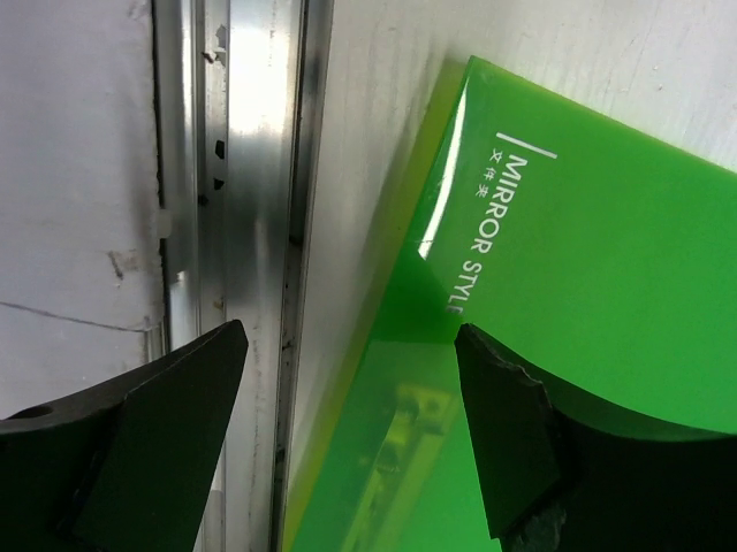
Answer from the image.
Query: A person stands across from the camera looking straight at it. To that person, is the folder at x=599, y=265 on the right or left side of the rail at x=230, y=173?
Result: left
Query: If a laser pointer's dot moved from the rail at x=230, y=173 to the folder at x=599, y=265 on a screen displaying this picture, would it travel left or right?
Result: right
